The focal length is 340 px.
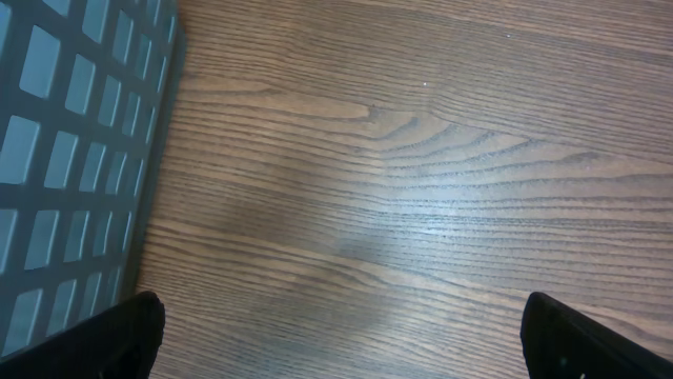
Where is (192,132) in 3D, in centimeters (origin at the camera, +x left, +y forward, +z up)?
(12.0, 28.0, 4.8)

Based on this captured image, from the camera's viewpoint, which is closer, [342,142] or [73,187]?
[73,187]

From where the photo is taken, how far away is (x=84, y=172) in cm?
17.2

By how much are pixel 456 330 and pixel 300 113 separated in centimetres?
21.1

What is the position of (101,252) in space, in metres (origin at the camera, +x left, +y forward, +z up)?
(0.140, 0.200, -0.036)

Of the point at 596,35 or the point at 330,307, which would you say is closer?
the point at 330,307

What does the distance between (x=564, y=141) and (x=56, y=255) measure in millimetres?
345

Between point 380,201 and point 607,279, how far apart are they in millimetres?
188

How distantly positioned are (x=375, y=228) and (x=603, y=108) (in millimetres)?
212

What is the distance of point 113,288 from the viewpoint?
0.22 metres

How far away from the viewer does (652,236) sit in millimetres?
267

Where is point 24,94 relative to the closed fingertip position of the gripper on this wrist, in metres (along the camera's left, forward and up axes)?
(0.118, 0.033, 0.070)

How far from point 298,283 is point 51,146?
0.583 ft

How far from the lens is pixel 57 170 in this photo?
152 millimetres

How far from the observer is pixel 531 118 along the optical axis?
27.8 cm

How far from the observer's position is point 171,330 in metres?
0.26

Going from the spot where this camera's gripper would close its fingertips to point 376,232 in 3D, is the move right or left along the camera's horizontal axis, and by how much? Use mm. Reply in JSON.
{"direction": "right", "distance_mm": 31}

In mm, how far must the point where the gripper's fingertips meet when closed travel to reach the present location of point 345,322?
182

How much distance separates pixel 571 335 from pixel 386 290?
0.661ft

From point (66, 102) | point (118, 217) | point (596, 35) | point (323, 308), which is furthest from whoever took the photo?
point (596, 35)

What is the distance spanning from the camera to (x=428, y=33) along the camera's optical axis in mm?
287

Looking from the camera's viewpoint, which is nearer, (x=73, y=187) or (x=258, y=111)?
(x=73, y=187)

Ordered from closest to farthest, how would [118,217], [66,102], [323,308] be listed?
[66,102] → [118,217] → [323,308]

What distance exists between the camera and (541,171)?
0.898 feet

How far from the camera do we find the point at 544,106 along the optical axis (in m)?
0.28

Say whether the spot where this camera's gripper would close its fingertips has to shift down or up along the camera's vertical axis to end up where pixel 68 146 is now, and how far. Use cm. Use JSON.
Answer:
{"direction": "up", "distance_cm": 5.4}

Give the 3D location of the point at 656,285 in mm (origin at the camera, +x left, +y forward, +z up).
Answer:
(-248, 264, -74)
